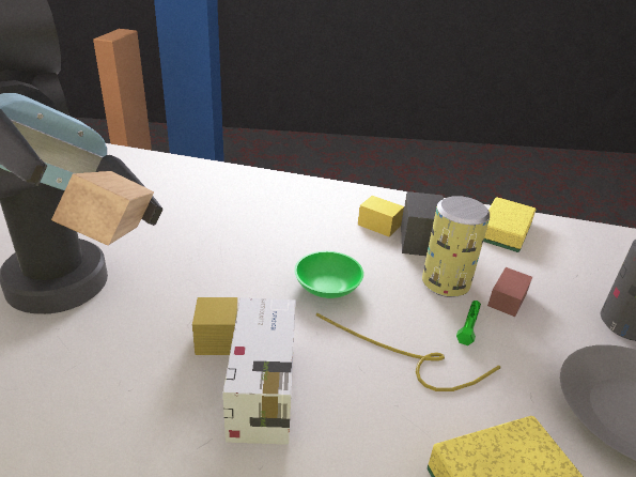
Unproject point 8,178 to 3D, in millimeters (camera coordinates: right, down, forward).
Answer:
(-318, -62, 553)

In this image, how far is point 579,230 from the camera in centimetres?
88.6

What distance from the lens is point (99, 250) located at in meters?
0.70

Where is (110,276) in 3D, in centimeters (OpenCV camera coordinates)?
(-27.5, 5.0, 71.6)

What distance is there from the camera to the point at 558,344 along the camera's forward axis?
25.89 inches

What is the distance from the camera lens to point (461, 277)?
699 millimetres

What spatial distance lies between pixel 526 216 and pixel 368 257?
27.1 cm

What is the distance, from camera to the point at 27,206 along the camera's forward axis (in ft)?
1.94

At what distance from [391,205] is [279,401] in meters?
0.44

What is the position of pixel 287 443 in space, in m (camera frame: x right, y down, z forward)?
(-0.030, 0.197, 0.518)

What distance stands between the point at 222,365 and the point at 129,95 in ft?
6.74

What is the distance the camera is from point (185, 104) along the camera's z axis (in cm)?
241.9

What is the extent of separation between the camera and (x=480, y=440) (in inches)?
19.44

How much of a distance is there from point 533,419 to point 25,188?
1.874 feet

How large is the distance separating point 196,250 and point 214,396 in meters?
0.27

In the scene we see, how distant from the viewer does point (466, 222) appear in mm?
653

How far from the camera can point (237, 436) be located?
51.2 centimetres

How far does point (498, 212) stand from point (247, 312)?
48.0cm
